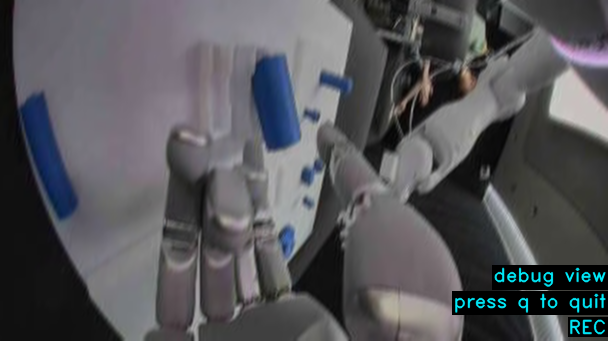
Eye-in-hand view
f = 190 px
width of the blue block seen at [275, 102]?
2.9 cm
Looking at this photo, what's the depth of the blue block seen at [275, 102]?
13.9 cm.
